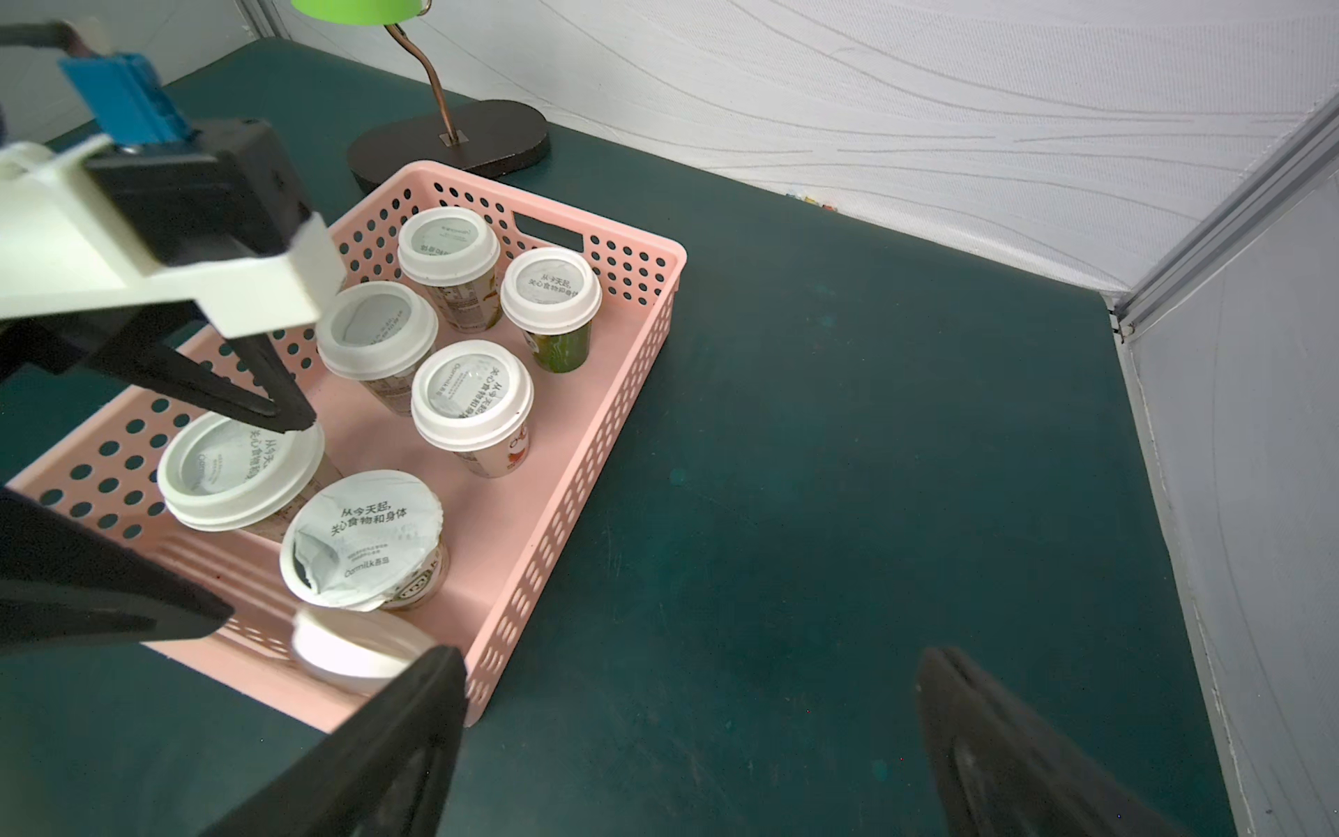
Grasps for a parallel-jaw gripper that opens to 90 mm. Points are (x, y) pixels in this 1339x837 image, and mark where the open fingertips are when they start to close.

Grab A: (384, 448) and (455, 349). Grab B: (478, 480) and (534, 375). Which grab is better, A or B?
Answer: B

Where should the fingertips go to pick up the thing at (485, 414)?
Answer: [[412, 442], [545, 387]]

